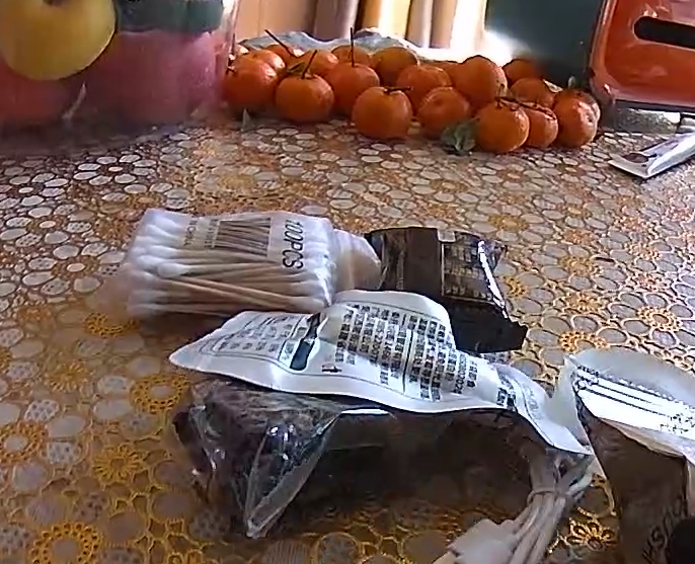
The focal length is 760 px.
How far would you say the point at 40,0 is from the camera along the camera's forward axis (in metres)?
0.36

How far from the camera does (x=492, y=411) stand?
7.81 inches

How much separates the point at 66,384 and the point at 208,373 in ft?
0.23

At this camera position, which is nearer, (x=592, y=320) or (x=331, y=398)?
(x=331, y=398)

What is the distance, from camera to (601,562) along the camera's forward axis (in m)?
0.18

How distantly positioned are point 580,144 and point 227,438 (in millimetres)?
381

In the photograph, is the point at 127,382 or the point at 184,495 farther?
the point at 127,382

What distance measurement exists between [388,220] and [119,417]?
173mm

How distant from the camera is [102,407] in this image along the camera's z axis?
0.22 m

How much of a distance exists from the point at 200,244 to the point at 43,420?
83 millimetres

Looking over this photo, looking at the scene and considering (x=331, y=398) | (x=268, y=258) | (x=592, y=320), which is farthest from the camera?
(x=592, y=320)

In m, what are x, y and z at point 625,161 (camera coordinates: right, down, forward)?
(0.176, -0.083, 0.467)

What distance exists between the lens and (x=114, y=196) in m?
0.35

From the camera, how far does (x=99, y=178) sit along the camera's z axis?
1.232 ft

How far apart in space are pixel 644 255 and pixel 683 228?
6.3 cm

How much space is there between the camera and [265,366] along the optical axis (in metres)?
0.19

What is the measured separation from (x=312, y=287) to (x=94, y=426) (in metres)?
0.09

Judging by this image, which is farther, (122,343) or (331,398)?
(122,343)

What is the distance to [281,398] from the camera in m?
0.19

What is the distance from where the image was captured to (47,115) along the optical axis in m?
0.41

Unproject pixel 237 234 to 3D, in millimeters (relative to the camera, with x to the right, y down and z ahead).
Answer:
(-40, -18, 273)

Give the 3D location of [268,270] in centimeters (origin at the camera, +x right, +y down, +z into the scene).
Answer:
(-2.7, -0.4, 26.2)

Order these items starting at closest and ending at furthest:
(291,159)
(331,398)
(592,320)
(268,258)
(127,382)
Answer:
(331,398), (127,382), (268,258), (592,320), (291,159)
